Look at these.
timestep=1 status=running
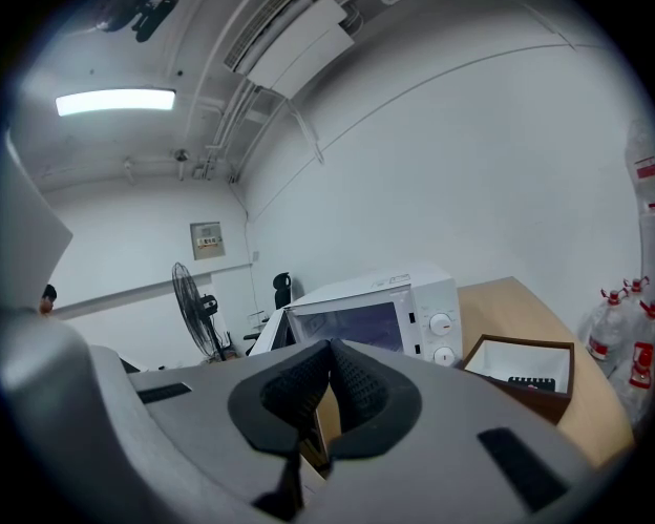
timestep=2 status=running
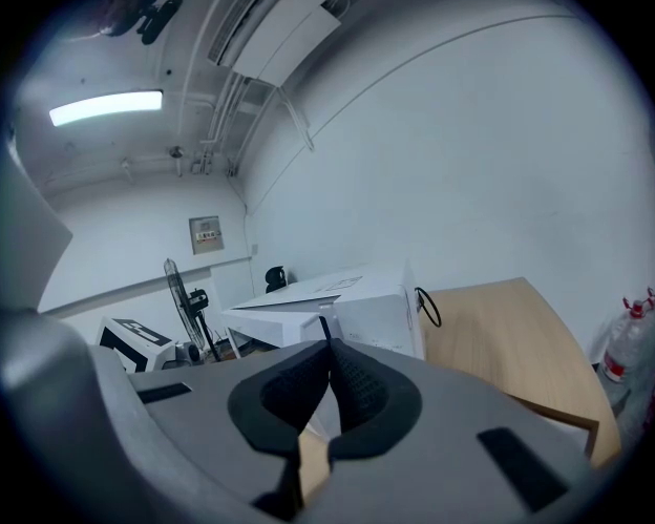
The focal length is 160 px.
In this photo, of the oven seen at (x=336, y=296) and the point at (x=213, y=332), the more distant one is the point at (x=213, y=332).
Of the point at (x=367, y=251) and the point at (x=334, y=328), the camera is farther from the point at (x=367, y=251).
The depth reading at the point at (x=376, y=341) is 0.2 m.
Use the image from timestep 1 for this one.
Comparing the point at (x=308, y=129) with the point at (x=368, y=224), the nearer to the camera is the point at (x=368, y=224).
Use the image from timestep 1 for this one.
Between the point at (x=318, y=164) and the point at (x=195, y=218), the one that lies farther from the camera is the point at (x=195, y=218).
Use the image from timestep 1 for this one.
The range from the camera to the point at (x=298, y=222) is 1.9 m.
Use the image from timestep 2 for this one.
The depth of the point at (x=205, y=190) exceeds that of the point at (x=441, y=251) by 1.5 m.
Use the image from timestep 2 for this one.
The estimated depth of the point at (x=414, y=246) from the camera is 0.9 m.
